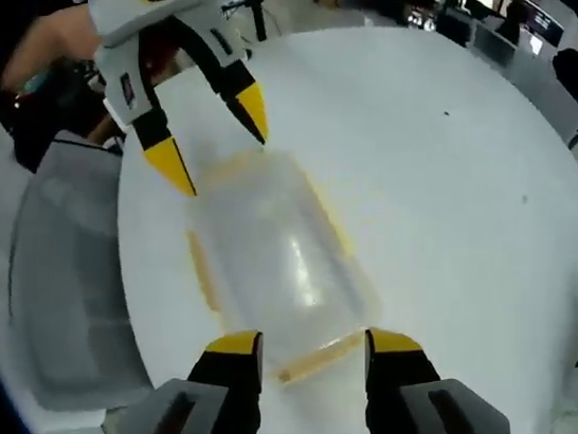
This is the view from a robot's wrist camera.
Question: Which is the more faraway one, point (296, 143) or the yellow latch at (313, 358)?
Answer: Point (296, 143)

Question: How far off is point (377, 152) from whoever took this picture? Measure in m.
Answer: 0.280 m

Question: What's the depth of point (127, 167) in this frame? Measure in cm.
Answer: 33.7 cm

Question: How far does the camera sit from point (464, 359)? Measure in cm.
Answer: 15.2 cm

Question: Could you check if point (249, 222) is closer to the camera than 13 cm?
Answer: No

